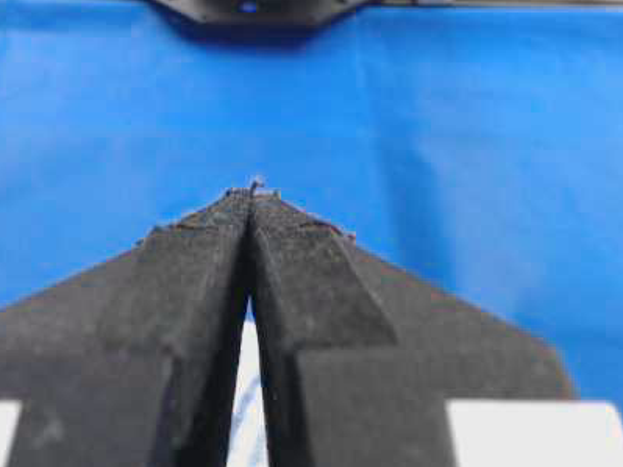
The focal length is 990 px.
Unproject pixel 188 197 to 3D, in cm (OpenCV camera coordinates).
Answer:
(-7.7, -2.2, 61.7)

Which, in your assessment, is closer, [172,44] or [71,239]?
[71,239]

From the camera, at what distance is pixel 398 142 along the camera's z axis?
684 millimetres

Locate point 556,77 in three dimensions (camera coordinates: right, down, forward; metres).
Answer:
(0.188, -0.120, 0.772)

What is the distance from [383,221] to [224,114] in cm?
15.8

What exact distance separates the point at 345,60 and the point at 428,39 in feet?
0.259

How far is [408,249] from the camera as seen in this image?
0.588 m

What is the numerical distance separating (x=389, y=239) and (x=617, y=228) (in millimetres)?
142

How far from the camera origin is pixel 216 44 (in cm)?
78.4

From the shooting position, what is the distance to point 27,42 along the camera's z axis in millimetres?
771

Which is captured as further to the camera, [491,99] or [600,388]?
[491,99]

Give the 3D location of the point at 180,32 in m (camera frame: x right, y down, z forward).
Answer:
(-0.106, -0.163, 0.795)

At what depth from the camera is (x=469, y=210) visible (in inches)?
6.05

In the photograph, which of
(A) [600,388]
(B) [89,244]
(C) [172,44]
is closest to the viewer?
(A) [600,388]

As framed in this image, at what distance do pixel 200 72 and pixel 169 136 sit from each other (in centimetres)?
9.4

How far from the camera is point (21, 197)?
1.986 ft

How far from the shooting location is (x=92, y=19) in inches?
31.44

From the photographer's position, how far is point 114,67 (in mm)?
746

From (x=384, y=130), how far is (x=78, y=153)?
8.31 inches

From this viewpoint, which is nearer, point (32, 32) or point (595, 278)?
point (595, 278)

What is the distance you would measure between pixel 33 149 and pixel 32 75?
0.104 meters

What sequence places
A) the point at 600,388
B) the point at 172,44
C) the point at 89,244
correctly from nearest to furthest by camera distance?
the point at 600,388, the point at 89,244, the point at 172,44

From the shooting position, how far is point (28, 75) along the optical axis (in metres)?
0.730
